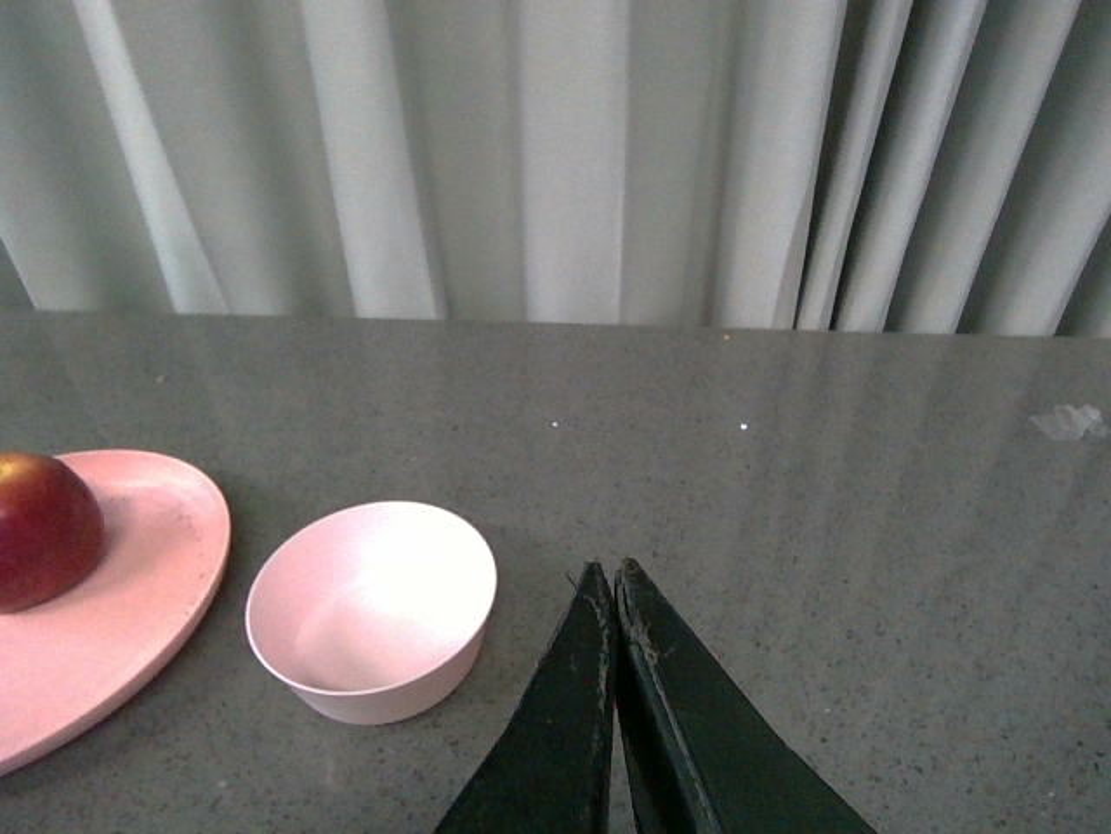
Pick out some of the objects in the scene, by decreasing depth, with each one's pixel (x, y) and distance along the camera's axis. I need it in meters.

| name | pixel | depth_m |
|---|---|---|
| white curtain | [908, 165] | 0.551 |
| pink bowl | [370, 614] | 0.379 |
| red apple | [52, 534] | 0.374 |
| pink plate | [70, 661] | 0.355 |

